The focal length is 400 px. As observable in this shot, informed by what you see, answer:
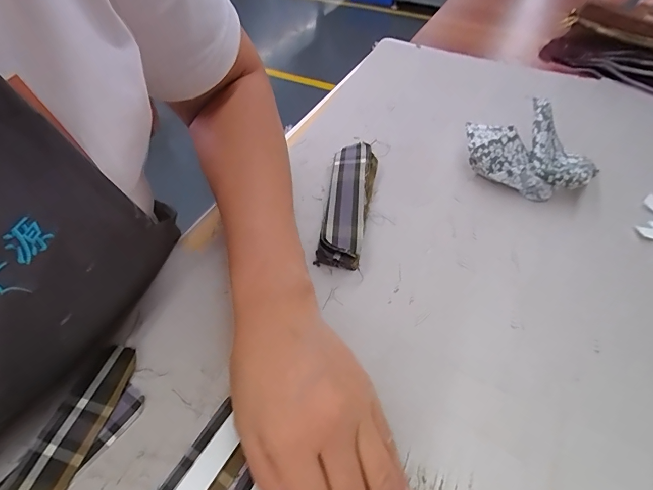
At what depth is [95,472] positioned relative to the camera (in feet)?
0.739

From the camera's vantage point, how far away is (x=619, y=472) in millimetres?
238

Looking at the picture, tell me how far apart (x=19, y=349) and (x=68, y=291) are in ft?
0.110

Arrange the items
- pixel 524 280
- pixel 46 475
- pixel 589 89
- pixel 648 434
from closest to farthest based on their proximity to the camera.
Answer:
1. pixel 46 475
2. pixel 648 434
3. pixel 524 280
4. pixel 589 89

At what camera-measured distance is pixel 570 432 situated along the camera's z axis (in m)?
0.253

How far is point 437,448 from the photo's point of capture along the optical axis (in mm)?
243

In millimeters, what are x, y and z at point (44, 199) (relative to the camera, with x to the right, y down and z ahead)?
(-126, -20, 178)

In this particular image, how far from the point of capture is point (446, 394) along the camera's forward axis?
0.879ft

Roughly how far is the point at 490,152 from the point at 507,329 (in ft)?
0.589

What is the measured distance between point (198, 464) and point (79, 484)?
0.064m

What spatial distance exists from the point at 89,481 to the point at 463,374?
0.782 ft

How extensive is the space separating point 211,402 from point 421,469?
136 mm

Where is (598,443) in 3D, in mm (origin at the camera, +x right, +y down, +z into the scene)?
(170, 124, 248)

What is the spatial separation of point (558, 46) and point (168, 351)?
2.204 feet

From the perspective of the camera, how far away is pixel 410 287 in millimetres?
323

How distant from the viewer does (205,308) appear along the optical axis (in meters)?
0.296

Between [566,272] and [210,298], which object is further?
[566,272]

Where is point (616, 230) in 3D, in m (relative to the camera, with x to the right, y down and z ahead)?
(0.274, -0.013, 0.375)

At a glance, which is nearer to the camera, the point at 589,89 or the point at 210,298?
the point at 210,298

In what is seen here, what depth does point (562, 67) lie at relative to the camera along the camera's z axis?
578 mm

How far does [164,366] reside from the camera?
0.266m

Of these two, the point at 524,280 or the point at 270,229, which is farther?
the point at 524,280

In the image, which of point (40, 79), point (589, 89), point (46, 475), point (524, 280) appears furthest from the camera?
point (589, 89)
